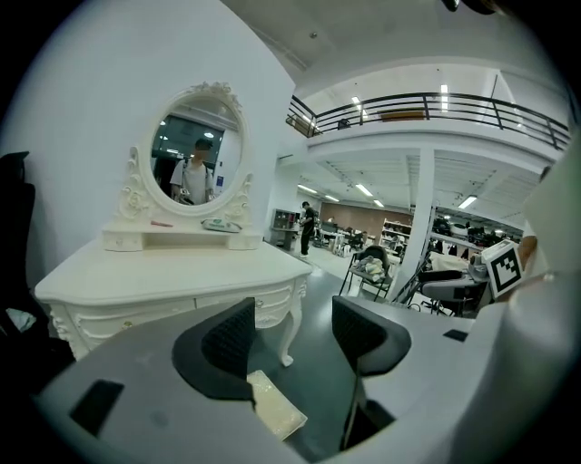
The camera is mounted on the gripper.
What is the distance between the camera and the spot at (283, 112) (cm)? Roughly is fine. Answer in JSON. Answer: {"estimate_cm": 77}
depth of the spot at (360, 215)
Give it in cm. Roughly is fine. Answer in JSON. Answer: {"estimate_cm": 505}
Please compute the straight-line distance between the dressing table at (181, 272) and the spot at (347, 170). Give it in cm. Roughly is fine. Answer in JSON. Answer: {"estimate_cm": 433}
